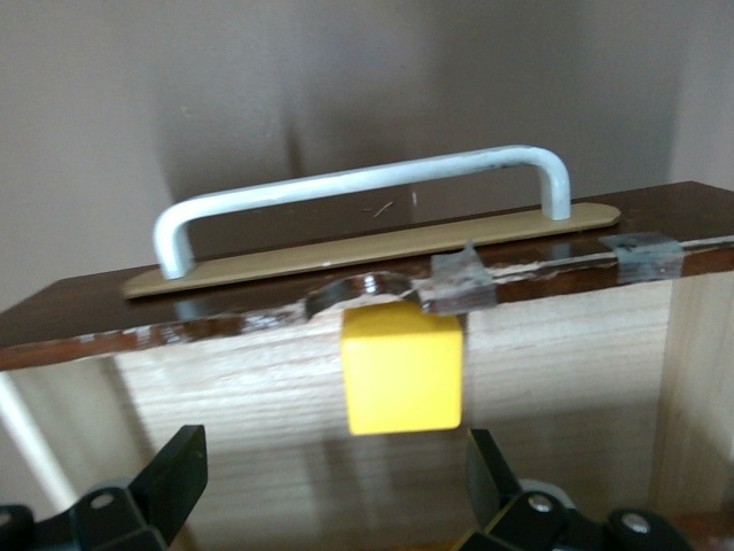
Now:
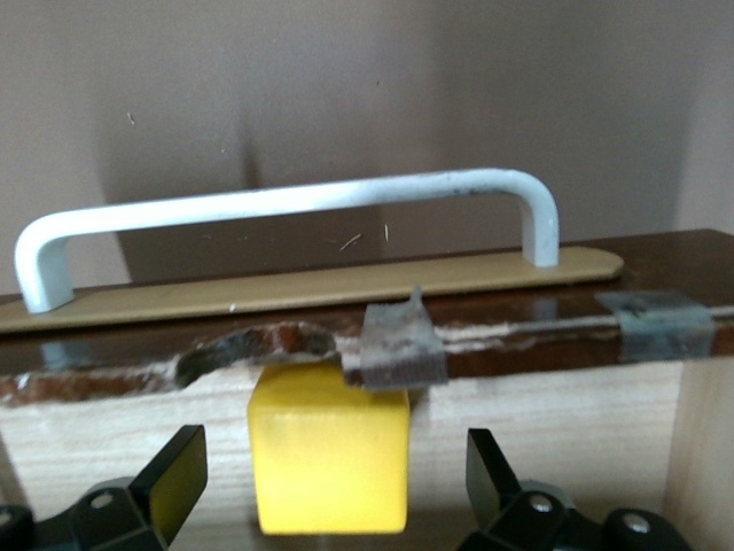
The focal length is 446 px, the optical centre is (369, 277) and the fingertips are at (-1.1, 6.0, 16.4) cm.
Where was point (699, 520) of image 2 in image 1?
[684, 414]
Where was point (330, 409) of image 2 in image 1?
[404, 335]
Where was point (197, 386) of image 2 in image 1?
[290, 330]
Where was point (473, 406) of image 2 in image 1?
[503, 337]
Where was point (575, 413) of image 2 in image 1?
[585, 338]
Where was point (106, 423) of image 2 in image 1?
[209, 367]
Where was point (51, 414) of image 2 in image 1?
[165, 363]
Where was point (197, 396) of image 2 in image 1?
[281, 342]
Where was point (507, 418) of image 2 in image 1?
[530, 345]
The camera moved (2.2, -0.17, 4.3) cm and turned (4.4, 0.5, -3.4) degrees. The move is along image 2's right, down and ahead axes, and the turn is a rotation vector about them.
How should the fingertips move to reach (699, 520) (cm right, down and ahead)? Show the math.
Match in image 1: (684, 414)
Lens distortion: small
Without the rotation = (684, 414) rotated by (-4.4, -0.5, 3.4) degrees = (677, 470)
Shift in y = 470 - 520 = -50 px
Pixels from centre = 470 - 277 = 193 px
Depth = (focal length * move down - pixels from centre * move ahead) / shift = (446 * (-0.17) - 193 * 4.3) / (-50) = (-75.82 - 829.9) / (-50) = -905.72 / (-50) = 18.1 cm
Right of the camera ≈ 13.5 cm
Down from the camera ≈ 10.0 cm
From the fingertips = (right, down, depth) - fingertips = (13.5, 10.0, 18.1) - (-1.1, 6.0, 16.4) = (14.6, 4.0, 1.7) cm
If I closed now, would that point be between the fingertips? no
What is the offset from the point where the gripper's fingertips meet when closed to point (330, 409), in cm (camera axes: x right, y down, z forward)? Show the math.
Match in image 1: (404, 335)
Lens distortion: small
Without the rotation = (404, 335) rotated by (-4.4, -0.5, 3.4) degrees = (396, 372)
Shift in x = 396 - 330 = 66 px
Pixels from centre = 396 - 369 = 27 px
Depth = (focal length * move right - pixels from centre * move ahead) / shift = (446 * 2.2 - 27 * 4.3) / 66 = (981.2 - 116.1) / 66 = 865.1 / 66 = 13.1 cm
Right of the camera = (x - centre x) * depth / focal length = (330 - 369) * 13.1 / 446 = -1.1 cm
Down from the camera = (y - centre y) * depth / focal length = (409 - 277) * 13.1 / 446 = 3.9 cm
From the fingertips = (right, down, depth) - fingertips = (-1.1, 3.9, 13.1) - (-1.1, 6.0, 16.4) = (0.0, -2.1, -3.3) cm
If I closed now, would that point be between the fingertips? no
